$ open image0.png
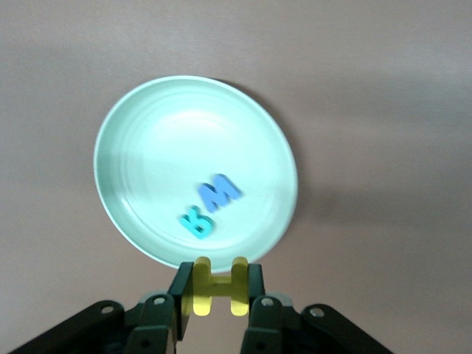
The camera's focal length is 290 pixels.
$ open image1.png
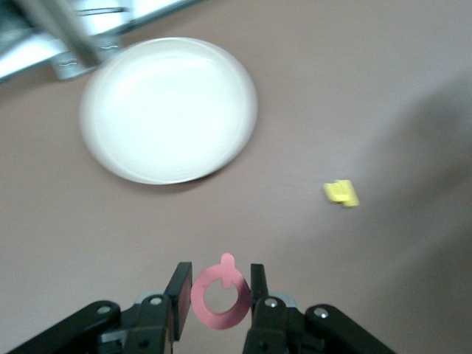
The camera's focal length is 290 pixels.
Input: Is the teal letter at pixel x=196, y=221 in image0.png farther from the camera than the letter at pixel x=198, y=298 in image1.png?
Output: Yes.
